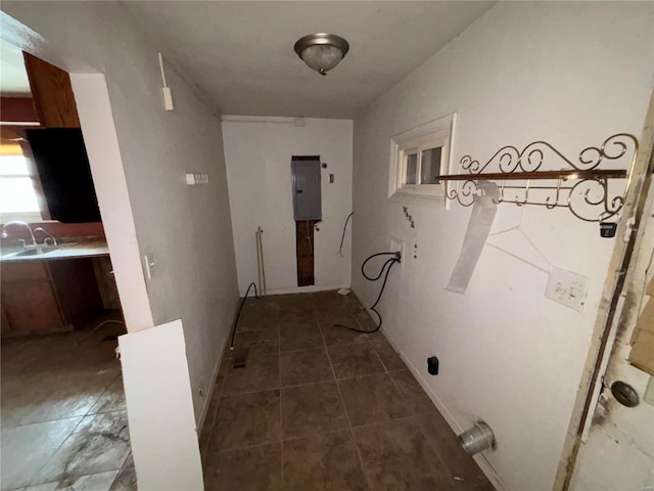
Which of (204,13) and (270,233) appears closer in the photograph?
(204,13)

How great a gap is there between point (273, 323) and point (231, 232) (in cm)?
132

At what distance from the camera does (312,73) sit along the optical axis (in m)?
1.84

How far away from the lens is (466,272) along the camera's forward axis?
1.40 meters

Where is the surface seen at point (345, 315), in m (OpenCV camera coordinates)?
(0.23, 0.85, 3.08)

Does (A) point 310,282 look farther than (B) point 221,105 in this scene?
Yes

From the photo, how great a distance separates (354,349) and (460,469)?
1.17 metres

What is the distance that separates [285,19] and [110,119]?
2.96ft

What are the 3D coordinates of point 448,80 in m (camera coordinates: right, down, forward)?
(0.72, -0.98, 1.50)

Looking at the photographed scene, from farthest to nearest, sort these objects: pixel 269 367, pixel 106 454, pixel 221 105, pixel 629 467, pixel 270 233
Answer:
pixel 270 233
pixel 221 105
pixel 269 367
pixel 106 454
pixel 629 467

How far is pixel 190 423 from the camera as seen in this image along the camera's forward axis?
1296 millimetres

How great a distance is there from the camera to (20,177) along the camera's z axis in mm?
2826

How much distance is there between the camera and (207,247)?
87.4 inches

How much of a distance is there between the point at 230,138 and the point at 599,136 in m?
3.24

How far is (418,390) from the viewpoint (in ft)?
6.48

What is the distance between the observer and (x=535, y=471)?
3.69ft

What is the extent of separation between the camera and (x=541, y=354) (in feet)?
3.49

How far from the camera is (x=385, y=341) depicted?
257 cm

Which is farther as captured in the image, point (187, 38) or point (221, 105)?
point (221, 105)

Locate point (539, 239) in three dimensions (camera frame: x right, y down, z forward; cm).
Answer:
(87, -2, 103)

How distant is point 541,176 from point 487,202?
41 centimetres

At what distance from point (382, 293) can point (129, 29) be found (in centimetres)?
259

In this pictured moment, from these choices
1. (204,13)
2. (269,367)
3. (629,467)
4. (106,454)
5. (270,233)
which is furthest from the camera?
(270,233)
